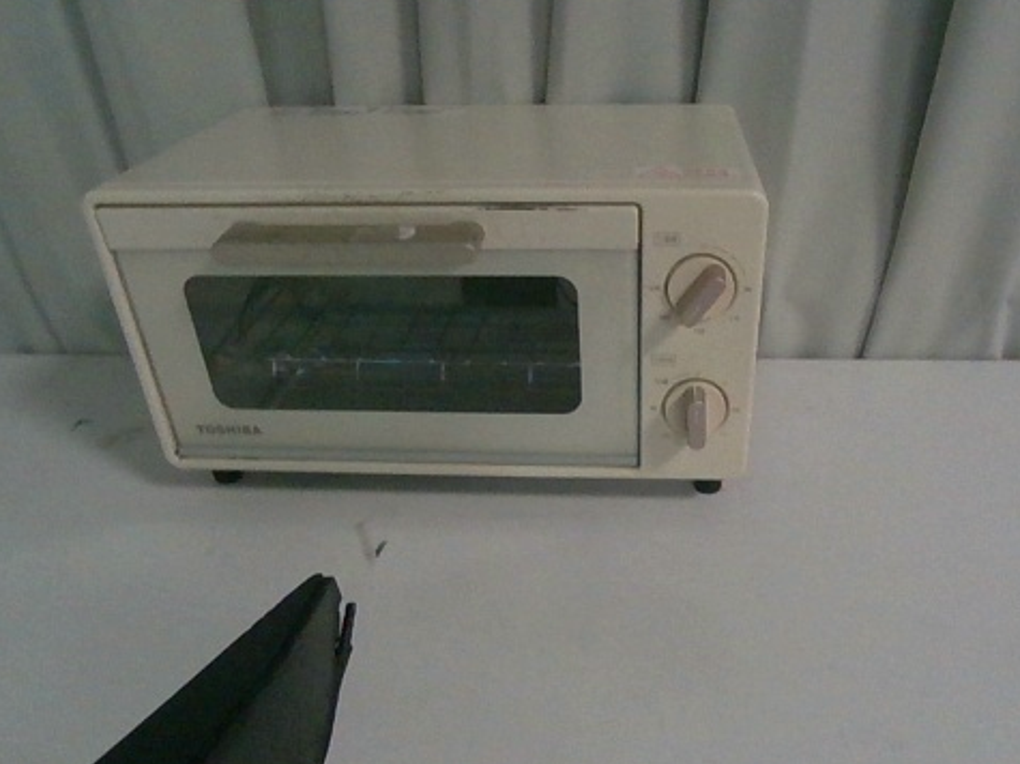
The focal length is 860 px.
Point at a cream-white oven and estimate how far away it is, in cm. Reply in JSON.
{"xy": [456, 230], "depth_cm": 40.6}
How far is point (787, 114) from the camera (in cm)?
52.6
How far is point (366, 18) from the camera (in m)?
0.514
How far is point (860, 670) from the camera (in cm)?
42.0
